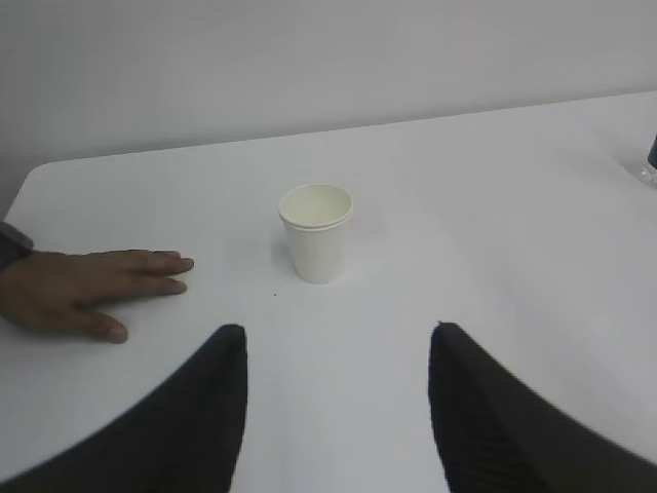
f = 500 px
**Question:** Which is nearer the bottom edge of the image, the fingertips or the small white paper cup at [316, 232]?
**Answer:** the fingertips

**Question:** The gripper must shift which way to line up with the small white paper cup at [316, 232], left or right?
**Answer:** left

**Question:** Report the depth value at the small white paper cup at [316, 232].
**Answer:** 48 centimetres

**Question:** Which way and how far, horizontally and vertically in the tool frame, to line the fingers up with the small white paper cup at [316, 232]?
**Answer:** 2 centimetres left / 10 centimetres down

